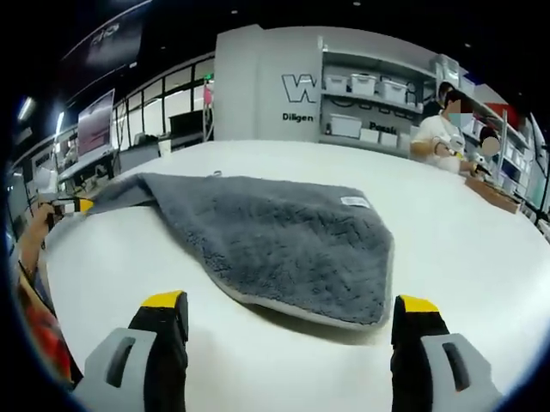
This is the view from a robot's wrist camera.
please estimate depth for the surface at 375,298
Tell me briefly. Answer: 13.4 centimeters or so.
Is the surface at 237,161 set back farther from the camera than the surface at 382,135? Answer: no
Check if the surface at 201,108 is closer to camera than the surface at 230,332. Answer: no
Between the surface at 230,332 and the surface at 375,298, what's the distance? Tell me briefly. Answer: My estimate is 12.5 centimeters.
Of the surface at 395,234 and the surface at 200,250, which has the smaller depth? Tell me briefly. Answer: The surface at 200,250 is nearer the lens.
How far does the surface at 200,250 sit from the surface at 201,108? Tell me briefly. Answer: ~402.7 centimeters
